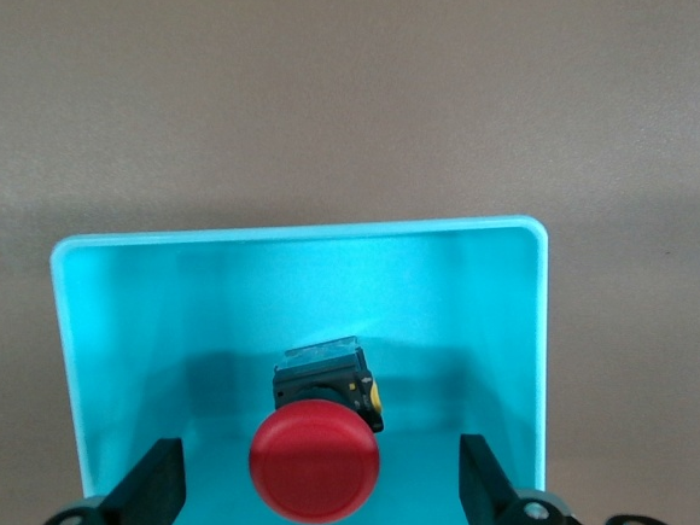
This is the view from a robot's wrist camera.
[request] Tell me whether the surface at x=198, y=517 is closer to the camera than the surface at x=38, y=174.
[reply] yes
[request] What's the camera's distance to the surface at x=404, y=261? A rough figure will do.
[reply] 20 cm
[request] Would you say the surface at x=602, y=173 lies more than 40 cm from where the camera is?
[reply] no
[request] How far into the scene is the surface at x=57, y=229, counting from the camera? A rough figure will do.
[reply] 20 cm
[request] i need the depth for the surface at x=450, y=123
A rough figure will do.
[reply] 20 cm
